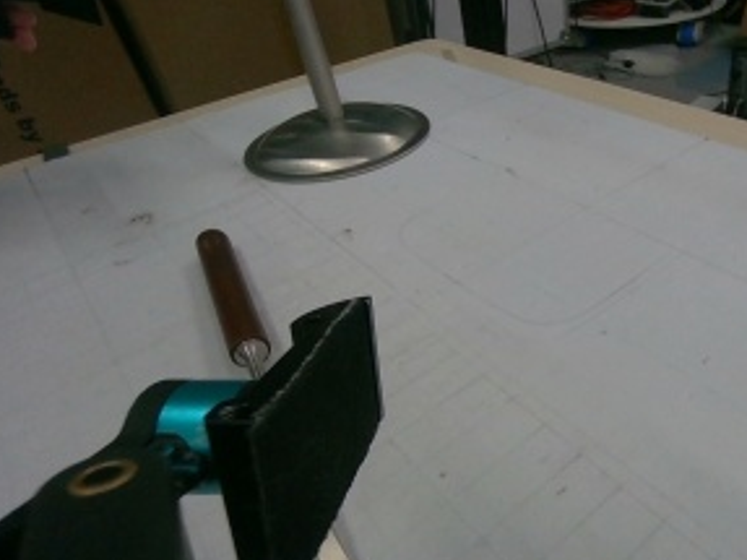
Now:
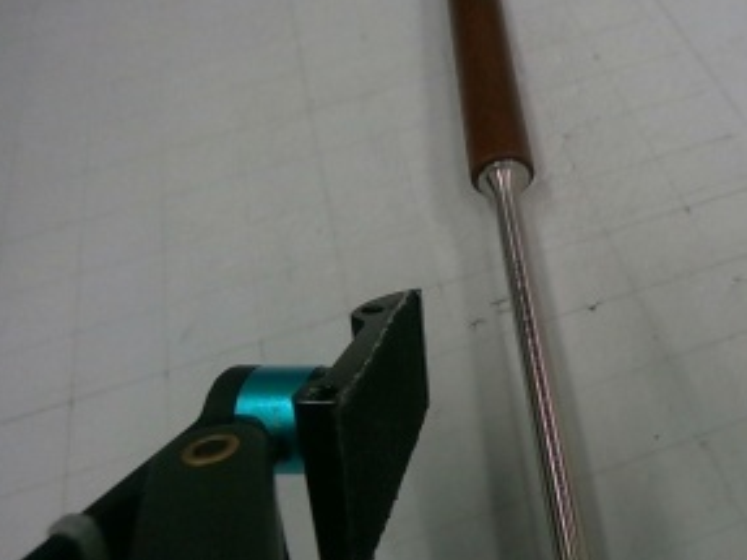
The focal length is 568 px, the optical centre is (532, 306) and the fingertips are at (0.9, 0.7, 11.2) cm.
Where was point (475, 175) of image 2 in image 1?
[232, 355]
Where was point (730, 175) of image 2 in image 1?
[391, 317]
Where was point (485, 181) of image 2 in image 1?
[239, 356]
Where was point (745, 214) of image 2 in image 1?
[402, 332]
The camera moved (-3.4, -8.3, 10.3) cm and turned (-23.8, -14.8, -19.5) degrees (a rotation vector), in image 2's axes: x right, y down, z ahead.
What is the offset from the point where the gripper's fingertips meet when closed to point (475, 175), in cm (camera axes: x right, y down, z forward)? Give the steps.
Same point in image 1: (232, 355)
Lens distortion: small
Without the rotation = (232, 355) rotated by (23.8, 14.8, 19.5) degrees = (424, 42)
Shift in y = 42 - 175 = -133 px
Pixels from centre = 42 - 306 = -264 px
Depth = (focal length · move down - pixels from centre · move ahead) / shift = (568 · (-8.3) - (-264) · 10.3) / (-133) = (-4714.4 - (-2719.2)) / (-133) = -1995.2 / (-133) = 15.0 cm
Right of the camera = (x - centre x) · depth / focal length = (475 - 532) · 15.0 / 568 = -1.5 cm
Down from the camera = (y - centre y) · depth / focal length = (175 - 306) · 15.0 / 568 = -3.5 cm
Offset = (right, down, depth) - fingertips = (-1.5, -3.5, 15.0) - (0.9, 0.7, 11.2) = (-2.4, -4.2, 3.8) cm
Between the fingers? no
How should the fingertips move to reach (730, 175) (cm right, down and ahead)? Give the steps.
Same point in image 1: (391, 317)
Lens distortion: small
Without the rotation = (391, 317) rotated by (23.8, 14.8, 19.5) degrees = (581, 48)
Shift in x = 581 - 730 = -149 px
Pixels from centre = 581 - 532 = 49 px
Depth = (focal length · move right - pixels from centre · move ahead) / shift = (568 · (-3.4) - 49 · 10.3) / (-149) = (-1931.2 - 504.7) / (-149) = -2435.9 / (-149) = 16.3 cm
Right of the camera = (x - centre x) · depth / focal length = (730 - 532) · 16.3 / 568 = 5.7 cm
Down from the camera = (y - centre y) · depth / focal length = (175 - 306) · 16.3 / 568 = -3.8 cm
Offset = (right, down, depth) - fingertips = (5.7, -3.8, 16.3) - (0.9, 0.7, 11.2) = (4.8, -4.5, 5.1) cm
Between the fingers? no
